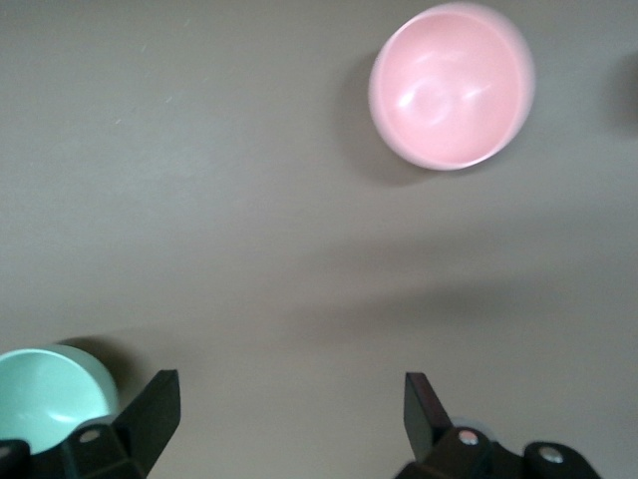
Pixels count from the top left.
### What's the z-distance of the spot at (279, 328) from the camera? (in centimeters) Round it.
42 cm, roughly.

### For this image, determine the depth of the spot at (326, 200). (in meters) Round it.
The spot at (326, 200) sits about 0.40 m away.

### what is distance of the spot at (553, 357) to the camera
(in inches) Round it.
About 17 in.

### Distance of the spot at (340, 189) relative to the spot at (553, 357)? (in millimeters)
Best guess: 298 mm.

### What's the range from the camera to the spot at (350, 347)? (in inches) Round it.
Its depth is about 17 in.

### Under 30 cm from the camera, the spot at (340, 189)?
No.

